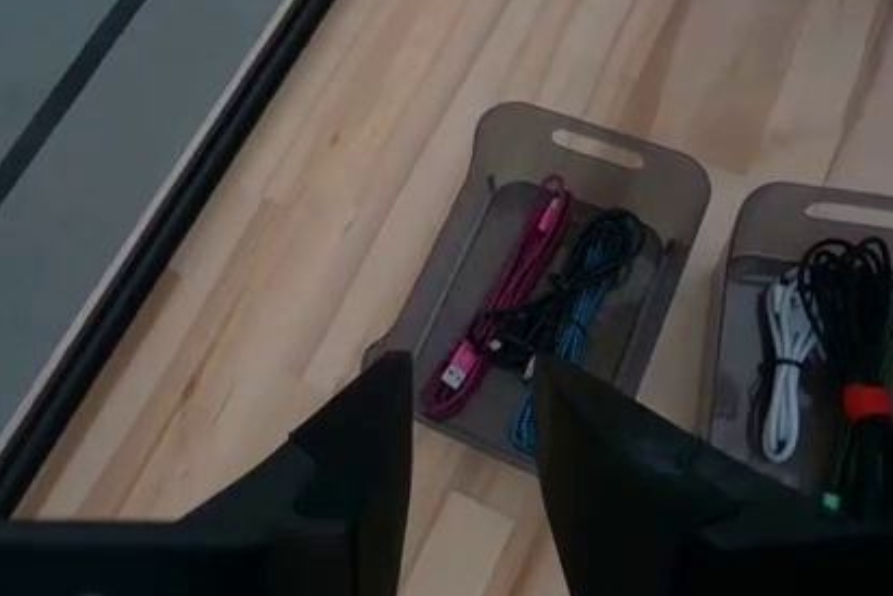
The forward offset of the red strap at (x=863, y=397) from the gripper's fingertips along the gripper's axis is 23.8 cm.
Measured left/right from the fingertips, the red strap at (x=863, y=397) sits 23.2 cm right.
